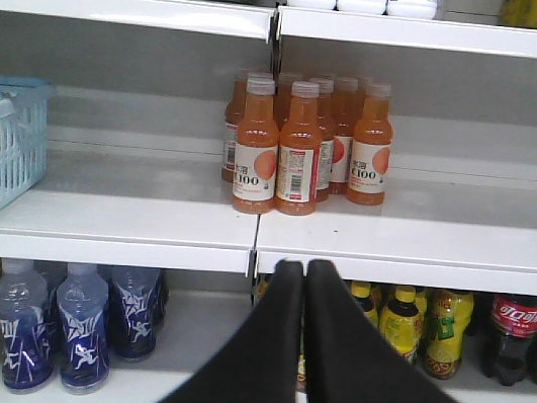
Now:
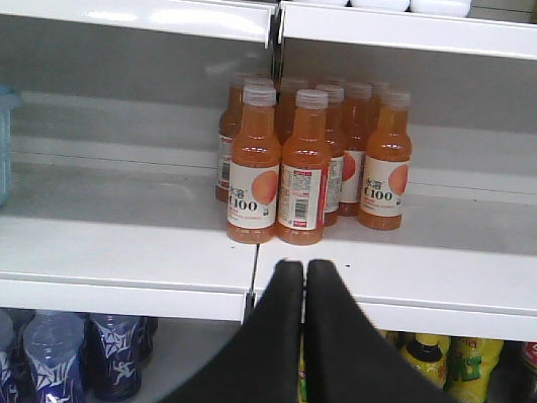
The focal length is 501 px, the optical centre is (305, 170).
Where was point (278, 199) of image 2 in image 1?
[277, 176]
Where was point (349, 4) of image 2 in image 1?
[336, 9]
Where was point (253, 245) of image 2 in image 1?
[255, 215]
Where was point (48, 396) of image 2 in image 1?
[77, 347]
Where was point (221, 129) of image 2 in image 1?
[227, 117]
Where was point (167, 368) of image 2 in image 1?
[178, 331]
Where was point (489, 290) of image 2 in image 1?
[456, 250]
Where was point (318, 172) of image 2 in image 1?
[310, 152]
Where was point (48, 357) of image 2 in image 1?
[78, 311]
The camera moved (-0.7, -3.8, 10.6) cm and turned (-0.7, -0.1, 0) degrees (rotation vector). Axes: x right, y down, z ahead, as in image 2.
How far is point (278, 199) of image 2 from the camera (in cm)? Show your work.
Match in image 1: (277, 176)
Lens distortion: small
Without the rotation = (277, 176) rotated by (0.7, 0.1, 0) degrees = (278, 170)
Shift in y = 170 − 199 = -29 px
Pixels from centre = 170 − 170 = 0 px
Depth = (focal length × move down − pixels from centre × move ahead) ÷ shift = (501 × (-3.8) − 0 × 10.6) ÷ (-29) = (-1903.8 − 0) ÷ (-29) = -1903.8 ÷ (-29) = 65.6 cm
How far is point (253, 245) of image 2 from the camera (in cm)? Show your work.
Match in image 1: (255, 215)
Lens distortion: small
Without the rotation = (255, 215) rotated by (0.7, 0.1, 0) degrees = (256, 209)
Shift in y = 209 − 245 = -36 px
Pixels from centre = 209 − 170 = 39 px
Depth = (focal length × move down − pixels from centre × move ahead) ÷ shift = (501 × (-3.8) − 39 × 10.6) ÷ (-36) = (-1903.8 − 413.4) ÷ (-36) = -2317.2 ÷ (-36) = 64.4 cm
